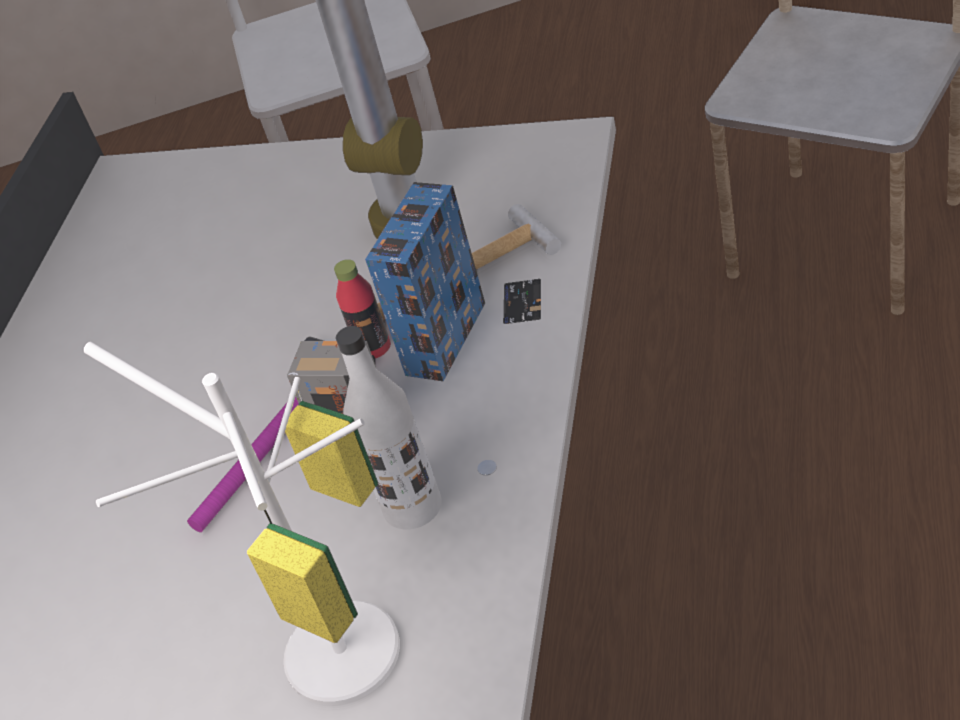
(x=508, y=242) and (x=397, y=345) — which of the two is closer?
(x=397, y=345)

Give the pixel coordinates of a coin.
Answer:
[487, 467]

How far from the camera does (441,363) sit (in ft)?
6.283

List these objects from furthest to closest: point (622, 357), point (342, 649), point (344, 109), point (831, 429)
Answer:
1. point (344, 109)
2. point (622, 357)
3. point (831, 429)
4. point (342, 649)

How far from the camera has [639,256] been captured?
3.340 meters

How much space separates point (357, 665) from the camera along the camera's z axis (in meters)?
1.610

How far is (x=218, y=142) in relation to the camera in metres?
4.061

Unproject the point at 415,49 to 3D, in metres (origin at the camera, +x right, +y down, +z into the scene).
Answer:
(-0.151, -0.727, 3.318)

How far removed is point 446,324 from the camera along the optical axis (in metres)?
1.914

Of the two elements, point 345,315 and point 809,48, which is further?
point 809,48

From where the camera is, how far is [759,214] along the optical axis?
335.8cm

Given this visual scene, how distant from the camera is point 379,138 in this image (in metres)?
2.044

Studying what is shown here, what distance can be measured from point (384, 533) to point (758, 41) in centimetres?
173.4

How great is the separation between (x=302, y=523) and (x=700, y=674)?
100.8 centimetres

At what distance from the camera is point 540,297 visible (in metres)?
2.009

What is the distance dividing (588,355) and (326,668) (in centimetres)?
162.1

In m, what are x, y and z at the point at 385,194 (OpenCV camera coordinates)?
(-0.141, -0.247, 2.116)

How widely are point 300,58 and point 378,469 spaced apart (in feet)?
6.368

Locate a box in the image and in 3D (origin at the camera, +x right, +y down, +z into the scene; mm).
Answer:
[426,280], at (-70, -103, 1841)
